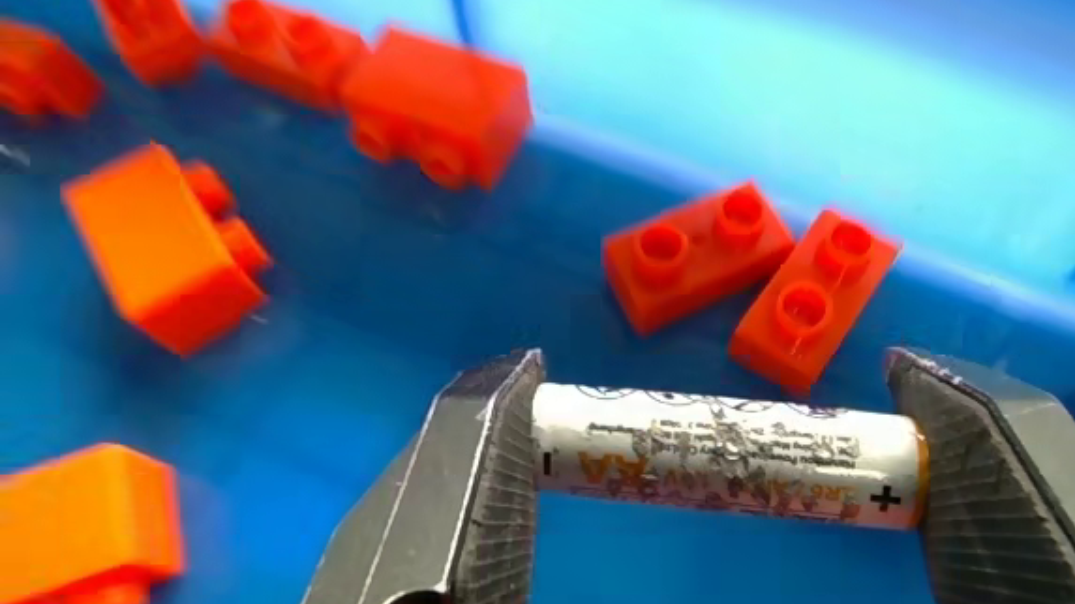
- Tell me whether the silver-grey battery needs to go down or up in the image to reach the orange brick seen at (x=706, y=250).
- up
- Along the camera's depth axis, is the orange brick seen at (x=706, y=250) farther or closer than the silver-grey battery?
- farther
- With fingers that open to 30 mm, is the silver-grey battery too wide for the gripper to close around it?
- nope
